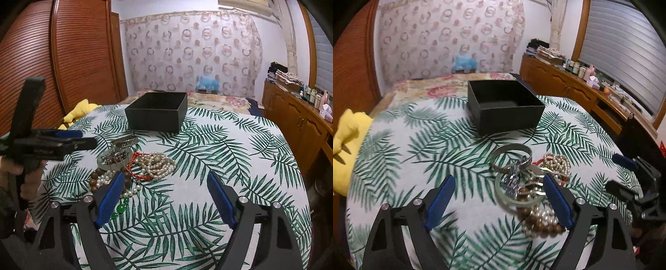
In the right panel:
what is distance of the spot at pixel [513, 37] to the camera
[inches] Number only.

61.2

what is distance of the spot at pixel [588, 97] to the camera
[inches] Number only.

40.5

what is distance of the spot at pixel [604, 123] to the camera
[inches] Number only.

37.8

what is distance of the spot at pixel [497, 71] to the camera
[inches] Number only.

75.8

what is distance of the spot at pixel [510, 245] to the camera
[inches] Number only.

4.5

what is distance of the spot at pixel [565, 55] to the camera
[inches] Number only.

58.5

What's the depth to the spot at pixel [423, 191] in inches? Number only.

5.6

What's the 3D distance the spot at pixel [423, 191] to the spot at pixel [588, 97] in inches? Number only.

56.8

